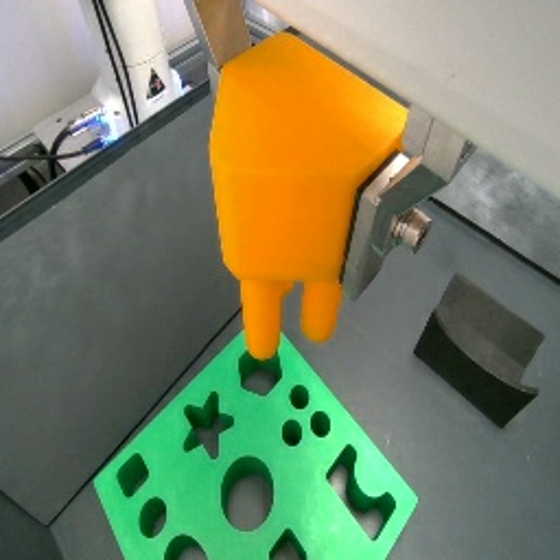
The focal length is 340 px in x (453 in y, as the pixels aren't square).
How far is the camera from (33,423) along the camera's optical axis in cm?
35.4

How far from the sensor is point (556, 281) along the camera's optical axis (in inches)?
20.21

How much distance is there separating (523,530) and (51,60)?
998mm

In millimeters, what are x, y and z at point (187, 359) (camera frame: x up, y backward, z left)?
(-76, -448, 113)

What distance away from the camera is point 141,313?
1.367 feet

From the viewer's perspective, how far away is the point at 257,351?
17.6 cm

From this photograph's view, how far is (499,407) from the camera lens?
39.6 centimetres

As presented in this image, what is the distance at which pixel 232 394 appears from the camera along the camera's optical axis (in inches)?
15.07

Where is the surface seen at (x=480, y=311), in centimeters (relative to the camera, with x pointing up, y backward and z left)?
(-3.0, -46.4, -28.3)

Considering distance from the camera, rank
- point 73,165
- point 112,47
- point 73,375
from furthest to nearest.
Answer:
point 73,165 > point 112,47 > point 73,375

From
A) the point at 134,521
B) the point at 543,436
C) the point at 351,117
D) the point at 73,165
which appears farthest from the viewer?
the point at 73,165

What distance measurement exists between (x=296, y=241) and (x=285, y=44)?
0.217 feet

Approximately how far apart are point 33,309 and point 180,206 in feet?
0.601

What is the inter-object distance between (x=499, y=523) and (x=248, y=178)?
0.421 metres

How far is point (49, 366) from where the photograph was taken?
1.190 feet

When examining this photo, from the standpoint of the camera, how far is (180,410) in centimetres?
37.5

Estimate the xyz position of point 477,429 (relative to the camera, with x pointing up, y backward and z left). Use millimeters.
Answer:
(-134, -411, -248)

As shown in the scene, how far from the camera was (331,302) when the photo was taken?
0.164 metres

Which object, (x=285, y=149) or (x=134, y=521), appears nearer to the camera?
(x=285, y=149)

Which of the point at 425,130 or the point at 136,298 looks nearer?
the point at 425,130

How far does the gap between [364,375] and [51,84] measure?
0.795m

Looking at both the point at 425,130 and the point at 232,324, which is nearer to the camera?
the point at 425,130

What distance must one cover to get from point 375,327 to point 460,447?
149 mm
